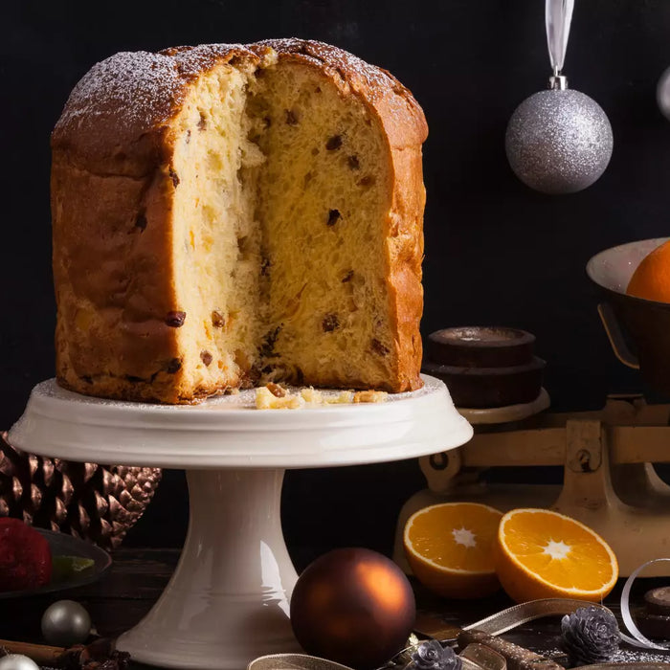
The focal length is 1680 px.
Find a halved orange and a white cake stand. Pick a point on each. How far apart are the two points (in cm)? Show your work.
Halved orange: pixel (552, 557), depth ≈ 101.2 cm
White cake stand: pixel (232, 496), depth ≈ 95.3 cm
Gap in the image plane ≈ 19.5 cm
Depth gap = 101.2 − 95.3 = 5.9 cm
Straight-line distance = √(gap in the image plane² + depth gap²) = √(19.5² + 5.9²) = 20.4 cm
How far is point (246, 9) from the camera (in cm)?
121.7
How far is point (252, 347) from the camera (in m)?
0.976
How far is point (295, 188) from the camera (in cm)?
96.9
